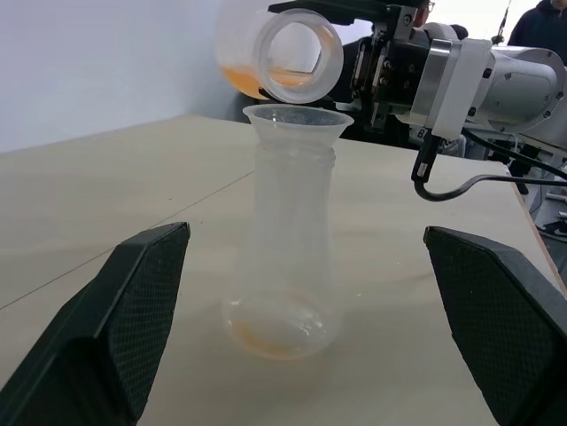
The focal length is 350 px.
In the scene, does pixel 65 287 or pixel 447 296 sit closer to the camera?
pixel 447 296

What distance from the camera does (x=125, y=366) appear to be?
63 mm

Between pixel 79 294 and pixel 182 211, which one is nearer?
pixel 79 294

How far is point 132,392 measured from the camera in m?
0.065

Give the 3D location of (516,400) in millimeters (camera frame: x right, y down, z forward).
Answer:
(44, 35, 65)

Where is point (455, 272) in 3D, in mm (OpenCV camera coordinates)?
(43, 14, 86)

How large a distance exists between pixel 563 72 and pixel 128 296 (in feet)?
0.963

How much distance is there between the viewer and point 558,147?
0.246 meters

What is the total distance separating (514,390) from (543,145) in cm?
25.4

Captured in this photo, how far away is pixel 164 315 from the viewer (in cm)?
7.9

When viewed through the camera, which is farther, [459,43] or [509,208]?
[509,208]

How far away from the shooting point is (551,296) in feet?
0.209

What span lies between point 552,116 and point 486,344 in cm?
24.0

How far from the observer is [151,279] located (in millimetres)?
74

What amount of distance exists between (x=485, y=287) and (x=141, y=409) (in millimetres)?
75

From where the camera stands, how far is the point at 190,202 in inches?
17.59

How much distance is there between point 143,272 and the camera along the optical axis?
0.070 meters
